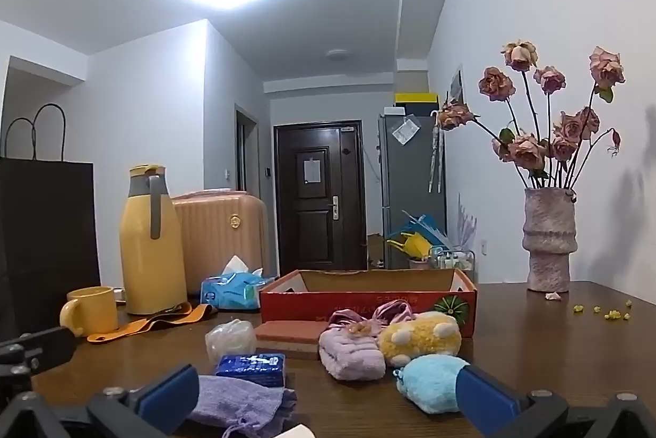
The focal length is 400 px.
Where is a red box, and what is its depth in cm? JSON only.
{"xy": [296, 302], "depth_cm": 58.4}
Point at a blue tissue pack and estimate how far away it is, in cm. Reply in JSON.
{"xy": [264, 369], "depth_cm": 40.7}
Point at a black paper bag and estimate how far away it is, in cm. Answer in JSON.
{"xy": [34, 247], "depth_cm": 53.4}
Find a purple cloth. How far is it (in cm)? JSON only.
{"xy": [347, 355], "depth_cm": 41.2}
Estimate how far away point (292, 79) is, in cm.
459.3
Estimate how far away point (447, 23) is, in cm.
238.4
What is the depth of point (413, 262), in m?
3.130
